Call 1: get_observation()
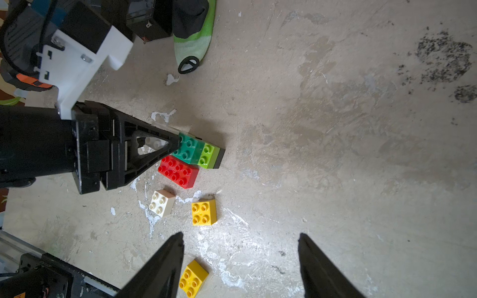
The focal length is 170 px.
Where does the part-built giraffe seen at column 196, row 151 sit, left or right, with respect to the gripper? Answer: left
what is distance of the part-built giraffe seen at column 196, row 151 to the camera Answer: 23.9 cm
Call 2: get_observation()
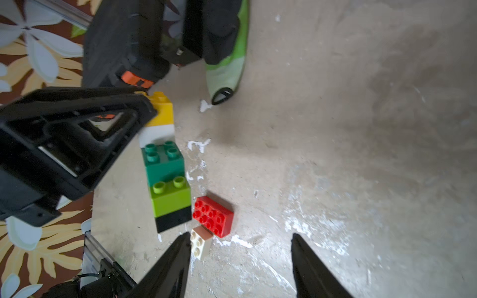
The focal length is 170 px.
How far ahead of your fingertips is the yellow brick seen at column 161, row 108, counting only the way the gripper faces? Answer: 8.8 cm
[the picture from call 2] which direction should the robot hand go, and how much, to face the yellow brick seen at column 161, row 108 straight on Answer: left by 7.0 cm / up by 5.0 cm
